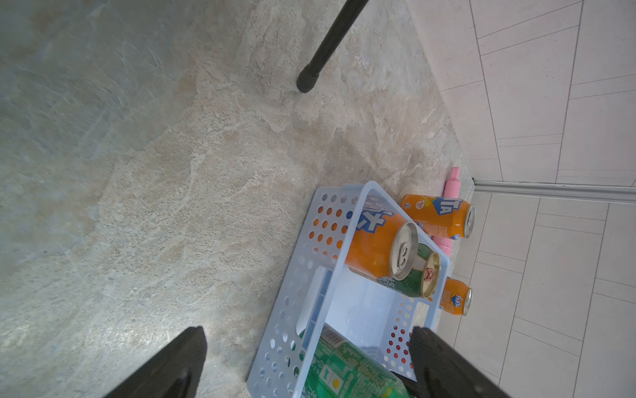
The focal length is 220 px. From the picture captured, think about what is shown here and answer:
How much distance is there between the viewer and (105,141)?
149mm

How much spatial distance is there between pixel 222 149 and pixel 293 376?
19.9 centimetres

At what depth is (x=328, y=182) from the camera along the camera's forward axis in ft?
0.965

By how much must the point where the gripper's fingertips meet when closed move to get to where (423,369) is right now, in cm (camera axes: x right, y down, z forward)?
(4.3, 0.5, -1.3)

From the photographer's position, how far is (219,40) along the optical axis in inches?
7.34

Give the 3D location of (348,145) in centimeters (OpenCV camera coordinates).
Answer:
(5.5, -8.3, 31.0)

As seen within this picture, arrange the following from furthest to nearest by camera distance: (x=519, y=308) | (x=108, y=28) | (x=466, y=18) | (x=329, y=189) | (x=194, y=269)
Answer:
(x=519, y=308) → (x=466, y=18) → (x=329, y=189) → (x=194, y=269) → (x=108, y=28)

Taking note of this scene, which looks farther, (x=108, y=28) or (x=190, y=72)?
(x=190, y=72)

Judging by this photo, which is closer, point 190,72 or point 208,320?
point 190,72

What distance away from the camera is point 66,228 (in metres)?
0.141

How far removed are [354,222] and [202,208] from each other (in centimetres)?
13.8

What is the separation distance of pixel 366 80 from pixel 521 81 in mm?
354

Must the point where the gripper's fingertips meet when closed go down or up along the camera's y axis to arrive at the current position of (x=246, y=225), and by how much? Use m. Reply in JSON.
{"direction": "up", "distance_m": 0.035}

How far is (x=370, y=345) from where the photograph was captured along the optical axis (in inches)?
16.74

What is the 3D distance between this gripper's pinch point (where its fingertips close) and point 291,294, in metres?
0.152

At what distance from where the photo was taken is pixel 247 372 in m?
0.248

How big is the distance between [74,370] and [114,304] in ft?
0.146

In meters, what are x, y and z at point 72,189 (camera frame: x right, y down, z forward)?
(-0.151, -0.012, 0.141)

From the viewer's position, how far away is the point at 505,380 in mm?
652

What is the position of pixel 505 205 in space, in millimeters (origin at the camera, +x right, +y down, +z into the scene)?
(673, -12, 758)

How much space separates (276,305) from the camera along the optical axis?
0.255 meters

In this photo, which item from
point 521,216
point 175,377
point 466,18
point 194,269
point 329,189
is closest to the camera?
point 175,377

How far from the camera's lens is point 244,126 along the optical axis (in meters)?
0.209

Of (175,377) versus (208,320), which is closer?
(175,377)

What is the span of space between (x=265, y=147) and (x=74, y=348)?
202mm

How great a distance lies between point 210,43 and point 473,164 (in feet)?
2.689

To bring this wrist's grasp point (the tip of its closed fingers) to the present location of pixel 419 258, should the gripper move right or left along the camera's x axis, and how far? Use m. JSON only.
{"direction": "right", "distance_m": 0.129}
